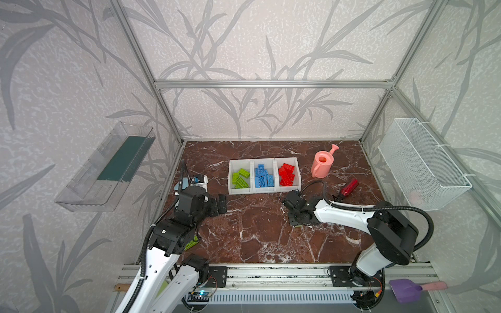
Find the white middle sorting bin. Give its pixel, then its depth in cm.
(268, 163), 106.3 cm
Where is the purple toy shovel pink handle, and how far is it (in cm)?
(405, 290), 71.5 cm
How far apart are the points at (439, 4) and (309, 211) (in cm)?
89.3
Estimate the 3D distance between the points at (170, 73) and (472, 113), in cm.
121.0
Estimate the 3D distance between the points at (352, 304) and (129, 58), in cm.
131.3
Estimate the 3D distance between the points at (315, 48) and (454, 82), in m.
0.528
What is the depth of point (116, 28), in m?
0.744
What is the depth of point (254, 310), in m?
0.689
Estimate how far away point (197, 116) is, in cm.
113.3
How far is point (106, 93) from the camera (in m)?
0.698
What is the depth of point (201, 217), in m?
0.570
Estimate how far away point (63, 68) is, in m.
0.549
